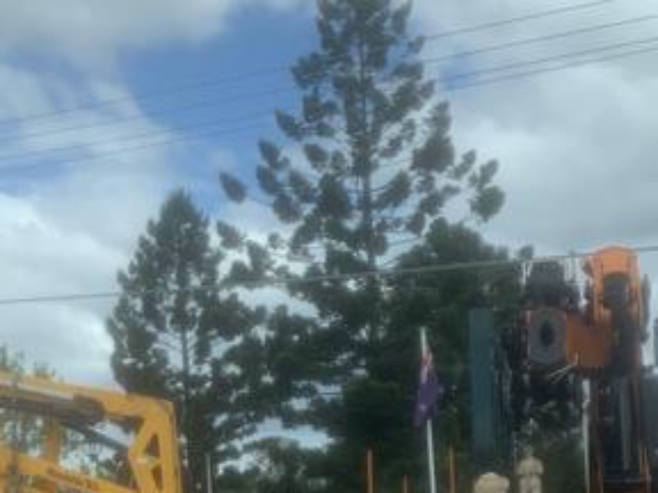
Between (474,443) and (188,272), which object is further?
(188,272)

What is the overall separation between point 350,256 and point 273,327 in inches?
116

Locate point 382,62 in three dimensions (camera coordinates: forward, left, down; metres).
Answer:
(46.02, -1.40, -4.78)

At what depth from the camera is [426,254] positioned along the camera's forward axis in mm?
42886

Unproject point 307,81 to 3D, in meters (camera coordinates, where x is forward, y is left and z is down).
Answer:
(45.60, 0.56, -4.27)

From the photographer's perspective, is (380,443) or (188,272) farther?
(188,272)

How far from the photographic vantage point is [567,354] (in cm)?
1282

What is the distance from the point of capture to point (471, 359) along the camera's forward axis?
13.5 metres

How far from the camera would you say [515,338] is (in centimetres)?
1326

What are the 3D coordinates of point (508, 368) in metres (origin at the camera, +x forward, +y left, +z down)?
(13.49, -1.37, 0.93)

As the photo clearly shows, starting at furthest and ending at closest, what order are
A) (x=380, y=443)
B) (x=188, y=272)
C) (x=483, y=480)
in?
1. (x=188, y=272)
2. (x=380, y=443)
3. (x=483, y=480)

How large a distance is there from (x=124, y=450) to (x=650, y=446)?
16.0ft

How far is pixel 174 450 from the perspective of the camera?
15165mm

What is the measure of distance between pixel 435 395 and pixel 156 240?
37745 millimetres

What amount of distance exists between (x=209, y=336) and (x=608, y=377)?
138 ft

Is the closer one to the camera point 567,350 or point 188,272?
point 567,350

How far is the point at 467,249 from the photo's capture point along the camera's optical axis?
42.1m

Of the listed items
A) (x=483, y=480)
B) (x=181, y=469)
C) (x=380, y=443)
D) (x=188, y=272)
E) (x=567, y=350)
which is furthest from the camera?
(x=188, y=272)

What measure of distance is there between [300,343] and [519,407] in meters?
30.5

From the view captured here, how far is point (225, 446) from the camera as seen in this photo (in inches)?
2078

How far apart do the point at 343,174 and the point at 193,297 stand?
11.6 m

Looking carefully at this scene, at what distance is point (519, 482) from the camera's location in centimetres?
1336

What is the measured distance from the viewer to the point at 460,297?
4179 cm
